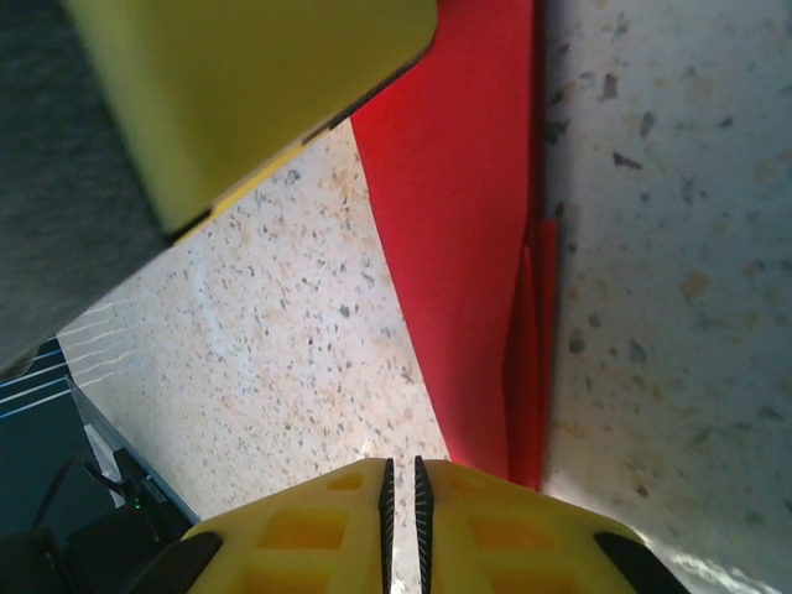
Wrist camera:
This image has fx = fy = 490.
(1) What planar move lines the claw up with the paper at column 464, row 223, no forward motion? A rough figure will do.
Solution: Shift it 1 centimetre to the right and 5 centimetres up.
(2) How far should I advance the hand so its fingertips are level with the paper at column 464, row 223? A rough figure will do.
Solution: Around 1 centimetre forward.
